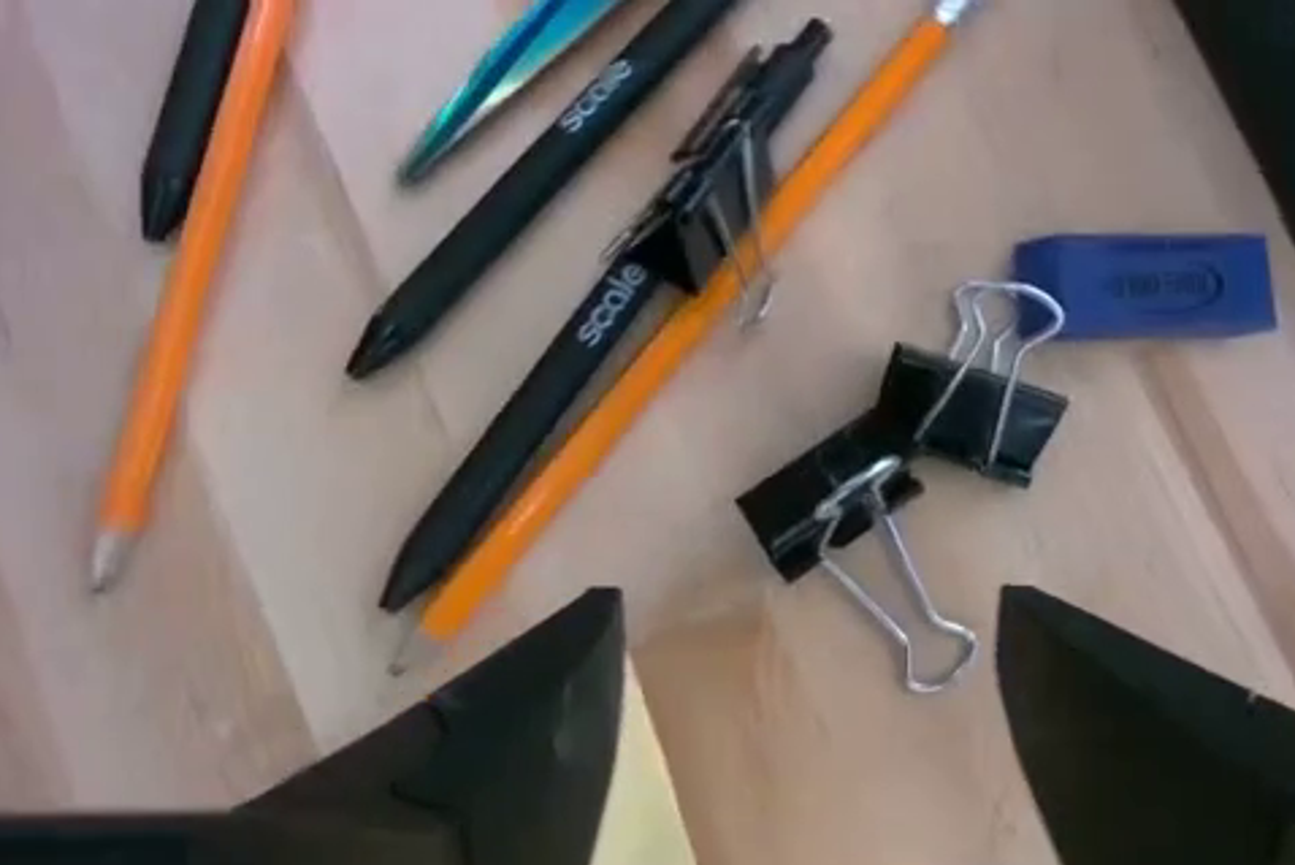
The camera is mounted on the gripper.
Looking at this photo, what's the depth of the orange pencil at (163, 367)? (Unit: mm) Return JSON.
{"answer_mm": 171}
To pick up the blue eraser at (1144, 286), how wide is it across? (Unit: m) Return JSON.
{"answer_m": 0.020}
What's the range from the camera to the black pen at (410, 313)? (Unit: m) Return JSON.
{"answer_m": 0.171}
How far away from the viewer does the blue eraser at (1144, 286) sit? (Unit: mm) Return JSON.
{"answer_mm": 175}
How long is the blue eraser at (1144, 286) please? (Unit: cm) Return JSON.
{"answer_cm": 4.7}
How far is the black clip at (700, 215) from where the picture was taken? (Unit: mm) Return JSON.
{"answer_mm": 148}
